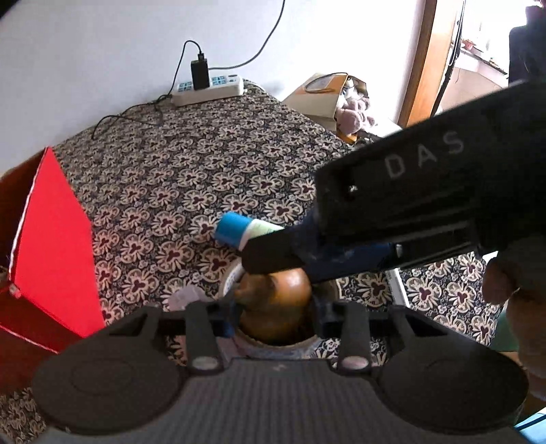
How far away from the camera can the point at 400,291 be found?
21.0 cm

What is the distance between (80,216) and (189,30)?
20.73 inches

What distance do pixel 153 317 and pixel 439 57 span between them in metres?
1.55

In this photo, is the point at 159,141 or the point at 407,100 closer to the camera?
the point at 159,141

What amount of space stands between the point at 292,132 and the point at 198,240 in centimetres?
25.1

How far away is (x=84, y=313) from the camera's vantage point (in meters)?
0.16

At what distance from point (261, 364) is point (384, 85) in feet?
4.11

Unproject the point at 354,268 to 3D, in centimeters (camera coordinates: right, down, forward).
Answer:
(3.9, 2.2, 13.1)

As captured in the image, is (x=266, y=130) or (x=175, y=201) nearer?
(x=175, y=201)

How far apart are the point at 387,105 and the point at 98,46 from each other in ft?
4.00

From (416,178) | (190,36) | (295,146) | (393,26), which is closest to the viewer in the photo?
(416,178)

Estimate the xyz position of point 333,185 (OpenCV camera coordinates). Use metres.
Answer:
(0.013, -0.011, 0.064)

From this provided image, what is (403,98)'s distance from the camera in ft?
3.65

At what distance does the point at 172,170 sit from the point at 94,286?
197mm

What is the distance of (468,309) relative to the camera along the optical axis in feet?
0.67

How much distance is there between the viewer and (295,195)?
30.6cm

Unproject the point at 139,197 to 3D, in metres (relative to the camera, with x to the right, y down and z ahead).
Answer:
(-0.191, -0.040, 0.302)

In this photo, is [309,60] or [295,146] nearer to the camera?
[295,146]

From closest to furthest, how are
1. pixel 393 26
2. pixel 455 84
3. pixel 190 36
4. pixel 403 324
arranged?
pixel 403 324
pixel 190 36
pixel 393 26
pixel 455 84

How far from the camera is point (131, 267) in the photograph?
23.3 cm

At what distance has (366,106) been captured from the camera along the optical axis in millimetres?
619

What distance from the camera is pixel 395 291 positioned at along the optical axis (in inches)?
8.40

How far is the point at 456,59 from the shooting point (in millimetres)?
967
